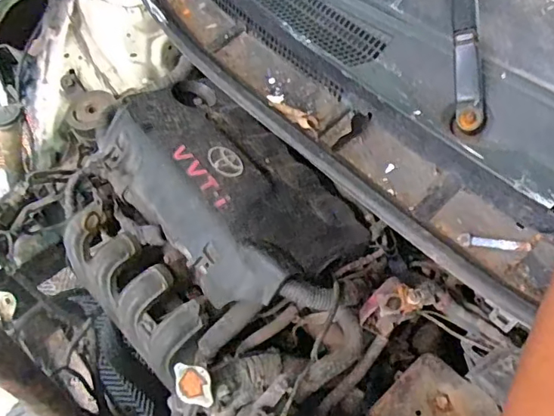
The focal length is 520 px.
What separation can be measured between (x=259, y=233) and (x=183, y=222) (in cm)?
11.9

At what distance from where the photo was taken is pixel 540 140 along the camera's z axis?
560mm

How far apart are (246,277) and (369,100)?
0.274 metres

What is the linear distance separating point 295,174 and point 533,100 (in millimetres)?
355

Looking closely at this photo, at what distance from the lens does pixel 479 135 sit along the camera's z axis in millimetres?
597

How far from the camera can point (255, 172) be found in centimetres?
77.5

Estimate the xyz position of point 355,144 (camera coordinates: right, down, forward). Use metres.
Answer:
(0.095, -0.076, 0.626)

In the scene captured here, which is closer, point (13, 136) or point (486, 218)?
point (486, 218)

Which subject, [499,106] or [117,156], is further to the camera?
[117,156]

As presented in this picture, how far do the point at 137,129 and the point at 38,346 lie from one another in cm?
65.5

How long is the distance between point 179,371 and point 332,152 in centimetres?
32.2

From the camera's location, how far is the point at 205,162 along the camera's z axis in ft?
2.504

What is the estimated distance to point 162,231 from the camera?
0.758 m

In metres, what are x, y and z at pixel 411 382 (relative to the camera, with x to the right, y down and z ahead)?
(0.200, 0.259, 0.770)

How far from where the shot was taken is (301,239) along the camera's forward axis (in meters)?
0.704

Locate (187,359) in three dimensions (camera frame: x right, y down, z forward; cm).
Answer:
(-12.7, 21.4, 73.0)

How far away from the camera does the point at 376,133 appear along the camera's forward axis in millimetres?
631

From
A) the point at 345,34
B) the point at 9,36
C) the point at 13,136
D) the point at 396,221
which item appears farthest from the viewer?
the point at 9,36

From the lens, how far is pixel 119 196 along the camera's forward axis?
83.3cm

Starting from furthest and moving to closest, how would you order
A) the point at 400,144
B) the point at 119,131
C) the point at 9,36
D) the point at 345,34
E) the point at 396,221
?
the point at 9,36, the point at 119,131, the point at 345,34, the point at 400,144, the point at 396,221

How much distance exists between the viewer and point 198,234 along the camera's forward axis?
0.727 metres

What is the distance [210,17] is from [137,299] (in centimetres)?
43.4
